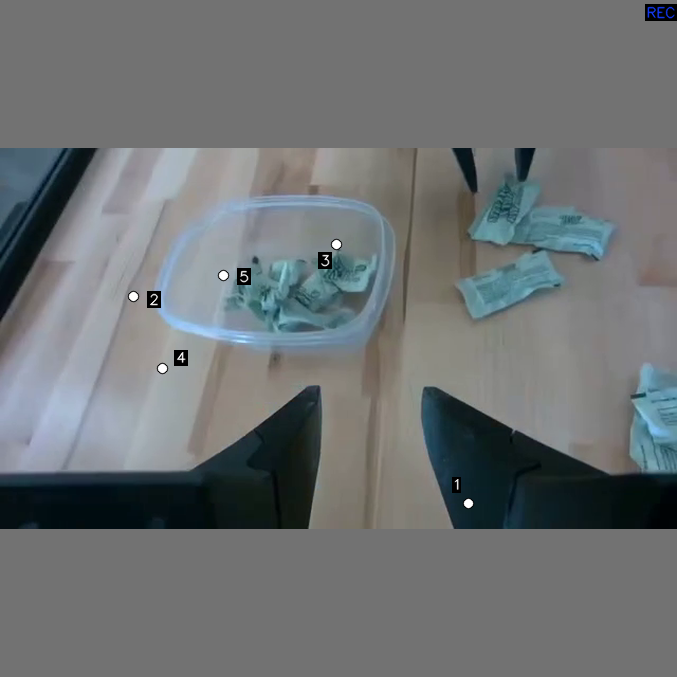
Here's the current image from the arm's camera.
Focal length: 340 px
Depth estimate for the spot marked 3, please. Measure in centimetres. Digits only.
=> 25.3
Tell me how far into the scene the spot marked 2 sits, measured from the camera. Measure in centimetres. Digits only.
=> 27.9
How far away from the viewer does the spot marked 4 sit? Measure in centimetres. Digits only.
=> 24.5
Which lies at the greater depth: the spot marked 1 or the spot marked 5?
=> spot marked 5
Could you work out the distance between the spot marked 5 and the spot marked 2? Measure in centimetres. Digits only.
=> 8.1
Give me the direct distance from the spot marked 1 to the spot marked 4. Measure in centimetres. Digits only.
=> 23.1
